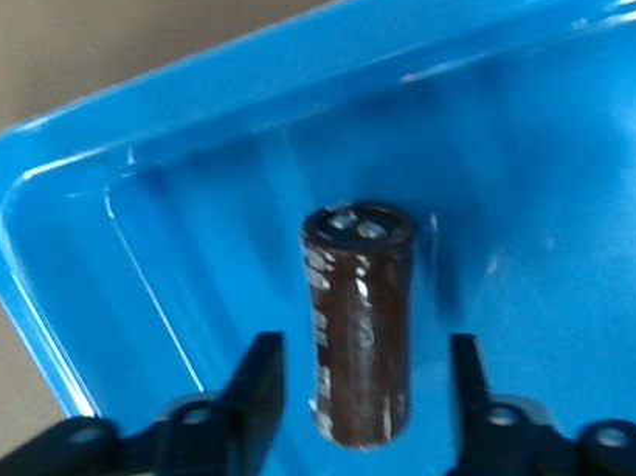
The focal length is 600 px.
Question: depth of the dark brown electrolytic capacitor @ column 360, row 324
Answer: 15.0 centimeters.

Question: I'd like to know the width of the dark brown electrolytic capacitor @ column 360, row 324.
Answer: 2.5 centimeters.

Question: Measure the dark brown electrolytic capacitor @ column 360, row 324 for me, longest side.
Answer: 6.8 centimeters.

